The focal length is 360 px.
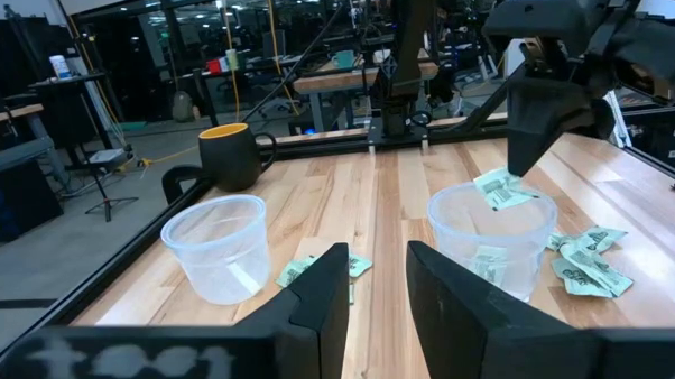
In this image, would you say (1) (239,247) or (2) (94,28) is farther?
(2) (94,28)

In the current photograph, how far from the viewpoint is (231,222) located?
0.418 metres

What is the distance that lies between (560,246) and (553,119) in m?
0.161

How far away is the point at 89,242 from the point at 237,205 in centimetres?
278.6

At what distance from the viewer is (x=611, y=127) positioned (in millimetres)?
317

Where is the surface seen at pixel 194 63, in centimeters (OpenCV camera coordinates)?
(-183.3, -161.7, 471.8)

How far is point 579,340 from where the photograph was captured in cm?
3.8

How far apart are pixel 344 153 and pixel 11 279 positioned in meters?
2.651

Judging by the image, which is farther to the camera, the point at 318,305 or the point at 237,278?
the point at 237,278

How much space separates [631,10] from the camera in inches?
10.18

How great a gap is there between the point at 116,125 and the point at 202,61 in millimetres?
1388

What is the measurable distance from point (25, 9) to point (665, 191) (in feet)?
18.487

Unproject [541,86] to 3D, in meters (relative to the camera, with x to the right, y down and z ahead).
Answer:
(0.158, -0.080, 0.276)

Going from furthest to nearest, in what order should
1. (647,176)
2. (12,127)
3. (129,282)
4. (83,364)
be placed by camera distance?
(12,127)
(647,176)
(129,282)
(83,364)

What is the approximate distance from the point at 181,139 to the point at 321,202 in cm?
465.2

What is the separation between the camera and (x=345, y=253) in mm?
95

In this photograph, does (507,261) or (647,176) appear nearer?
(507,261)

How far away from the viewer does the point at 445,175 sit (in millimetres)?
591

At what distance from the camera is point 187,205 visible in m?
0.635

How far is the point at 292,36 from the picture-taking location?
4.407 meters

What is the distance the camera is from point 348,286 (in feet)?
0.297

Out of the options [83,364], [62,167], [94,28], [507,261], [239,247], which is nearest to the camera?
[83,364]

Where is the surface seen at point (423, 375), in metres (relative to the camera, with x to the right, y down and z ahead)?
(0.065, 0.141, 0.269)
